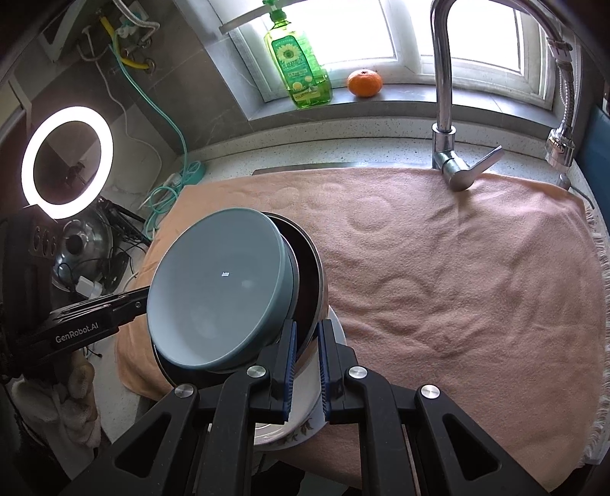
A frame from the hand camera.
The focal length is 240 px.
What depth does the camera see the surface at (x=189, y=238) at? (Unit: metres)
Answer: approximately 0.160 m
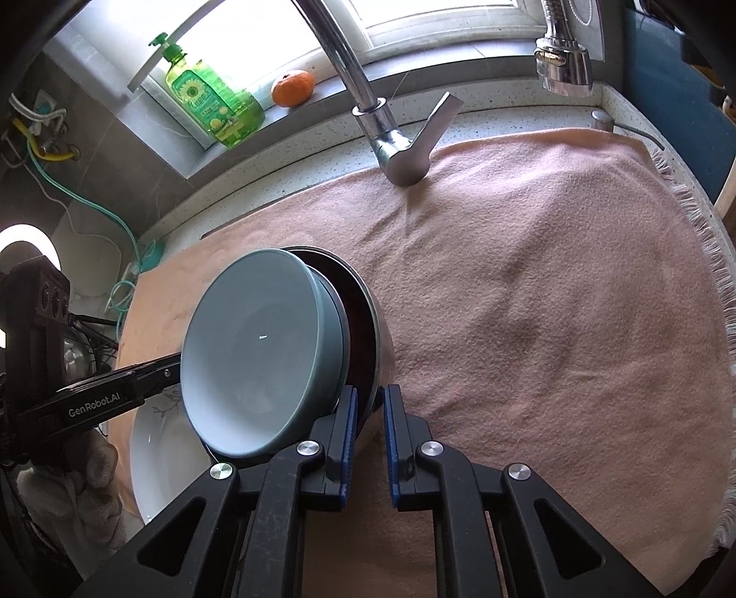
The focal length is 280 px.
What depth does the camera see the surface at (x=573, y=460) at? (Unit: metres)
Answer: approximately 0.121 m
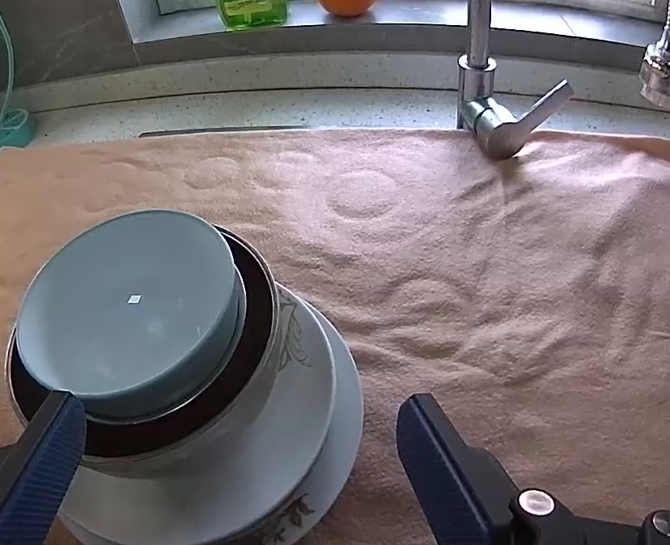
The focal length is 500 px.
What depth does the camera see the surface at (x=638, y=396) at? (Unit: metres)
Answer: approximately 0.285 m
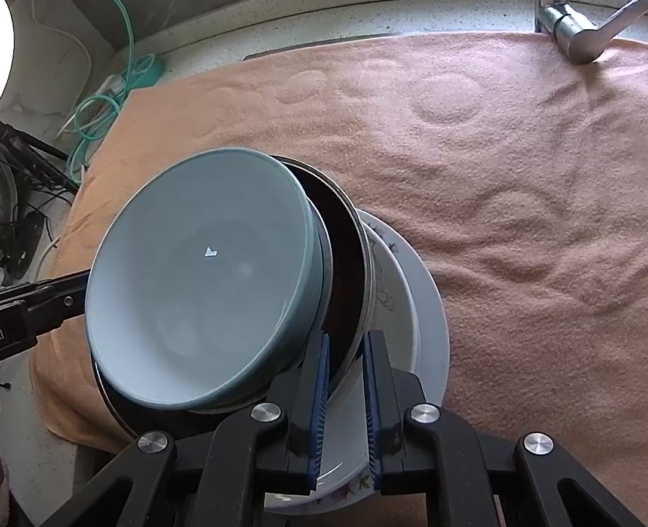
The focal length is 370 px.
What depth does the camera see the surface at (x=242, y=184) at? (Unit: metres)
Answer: approximately 0.148 m
